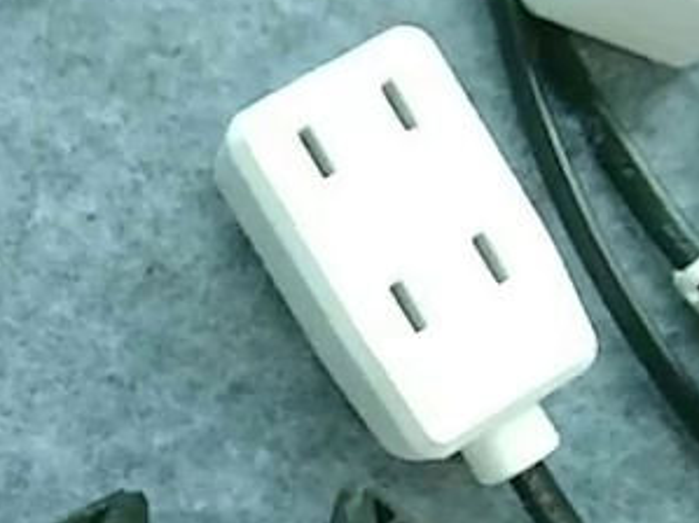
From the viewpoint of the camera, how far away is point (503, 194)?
134mm

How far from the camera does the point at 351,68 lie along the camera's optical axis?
133 mm

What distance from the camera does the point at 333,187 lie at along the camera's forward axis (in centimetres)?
13.0

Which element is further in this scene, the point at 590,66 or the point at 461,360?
the point at 590,66

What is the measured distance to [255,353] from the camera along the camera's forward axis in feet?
0.48

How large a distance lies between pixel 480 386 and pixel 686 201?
4.9 cm

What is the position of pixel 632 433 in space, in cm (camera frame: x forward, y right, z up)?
(14.9, 3.9, -2.4)

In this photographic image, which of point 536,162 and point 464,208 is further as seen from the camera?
point 536,162

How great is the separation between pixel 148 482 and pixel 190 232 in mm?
36

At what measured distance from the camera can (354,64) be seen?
0.13 metres

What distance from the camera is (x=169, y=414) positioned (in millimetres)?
142

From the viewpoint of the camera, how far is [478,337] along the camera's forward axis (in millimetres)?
130

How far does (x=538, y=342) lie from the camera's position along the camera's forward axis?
13.2 cm

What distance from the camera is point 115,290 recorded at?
14.5 centimetres

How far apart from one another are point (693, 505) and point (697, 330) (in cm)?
2.4

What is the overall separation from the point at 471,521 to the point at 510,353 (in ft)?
0.09

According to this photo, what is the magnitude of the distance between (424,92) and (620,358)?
0.05m

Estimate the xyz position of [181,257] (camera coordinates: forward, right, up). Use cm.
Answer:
(14.7, -2.4, 0.1)

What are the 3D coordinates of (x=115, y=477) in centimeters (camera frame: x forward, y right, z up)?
(13.9, -3.2, -2.9)
